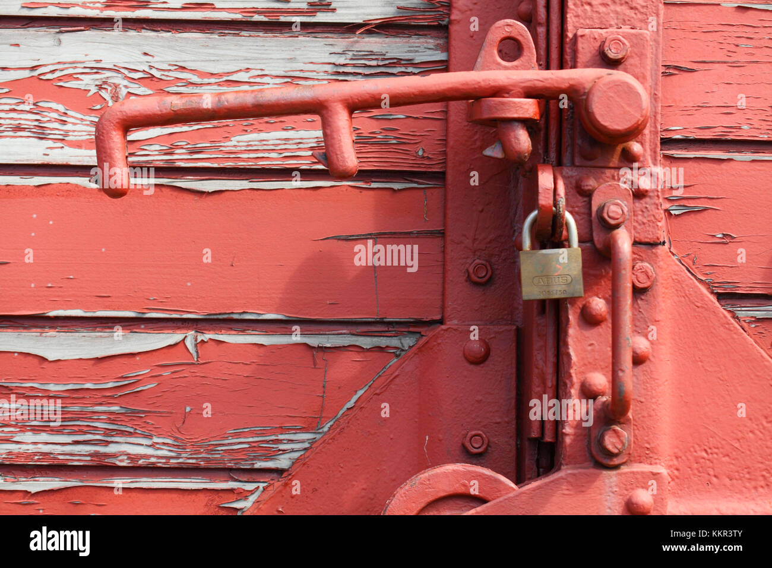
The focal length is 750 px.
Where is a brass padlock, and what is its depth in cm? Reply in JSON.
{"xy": [551, 266], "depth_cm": 57.8}
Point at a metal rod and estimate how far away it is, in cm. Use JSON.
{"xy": [622, 323], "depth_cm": 56.4}
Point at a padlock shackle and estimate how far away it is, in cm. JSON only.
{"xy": [568, 228], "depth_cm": 58.3}
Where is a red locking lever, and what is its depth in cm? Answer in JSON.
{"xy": [339, 101], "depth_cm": 56.7}
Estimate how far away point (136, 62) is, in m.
0.685
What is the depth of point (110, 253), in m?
0.685
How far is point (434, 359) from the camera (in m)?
0.661
